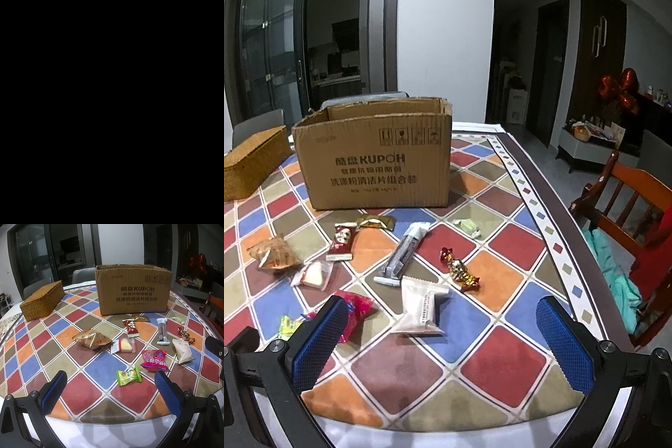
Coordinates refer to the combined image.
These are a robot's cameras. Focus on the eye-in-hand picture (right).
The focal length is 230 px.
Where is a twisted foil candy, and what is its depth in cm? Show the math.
Location: (457, 269)
Endpoints: (440, 253), (476, 291)
Span in the image = sqrt((476 - 440)^2 + (291 - 253)^2) = 52 px
Physical span: about 6.1 cm
Distance from the camera = focal length * physical span / span in the image = 230 * 6.1 / 52 = 27.0 cm
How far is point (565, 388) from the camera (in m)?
0.159
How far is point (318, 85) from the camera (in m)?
2.638
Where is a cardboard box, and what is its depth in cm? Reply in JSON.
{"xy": [375, 158], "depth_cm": 29.5}
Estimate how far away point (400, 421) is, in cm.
14.2
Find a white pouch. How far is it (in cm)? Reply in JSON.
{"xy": [421, 307], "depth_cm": 20.5}
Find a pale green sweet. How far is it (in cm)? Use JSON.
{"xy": [468, 227], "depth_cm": 32.0}
